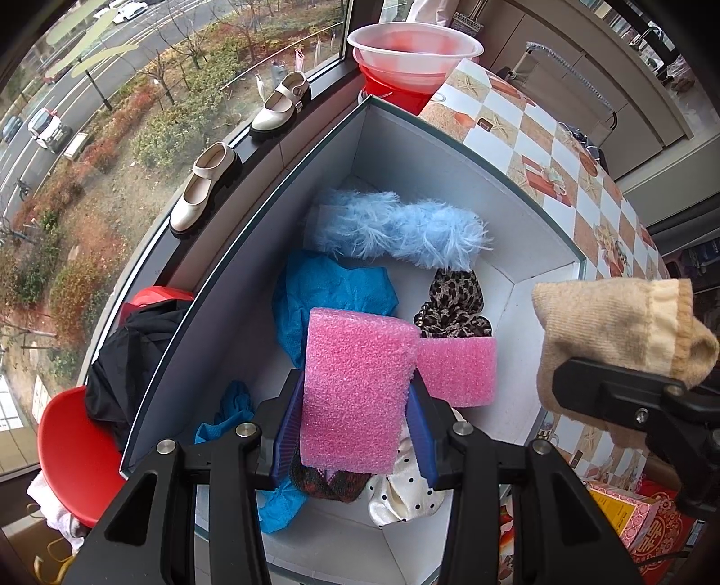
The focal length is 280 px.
Input: How far is the polka-dot cloth at (401, 491) from where the picture was taken? Use a full sentence.
Output: The z-distance from the camera to the polka-dot cloth at (401, 491) is 118 mm.
Input: Work out how far the pink foam block at (360, 360) is from the camera's viewpoint. Use a full sentence.
Output: In this image, the depth of the pink foam block at (360, 360) is roughly 104 mm.
Input: From the viewpoint of this shot, is the open box at (405, 149) under 300 mm away? Return a boolean.
Output: true
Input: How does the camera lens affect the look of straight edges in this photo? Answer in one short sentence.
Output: The wide-angle lens makes straight edges, such as the sides of the bin, look curved.
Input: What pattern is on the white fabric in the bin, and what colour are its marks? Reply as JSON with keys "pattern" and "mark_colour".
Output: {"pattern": "polka dots", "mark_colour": "black"}
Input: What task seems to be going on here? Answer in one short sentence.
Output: A gripper is holding a pink sponge-like block over a bin of assorted soft items, apparently picking it up or putting it in.
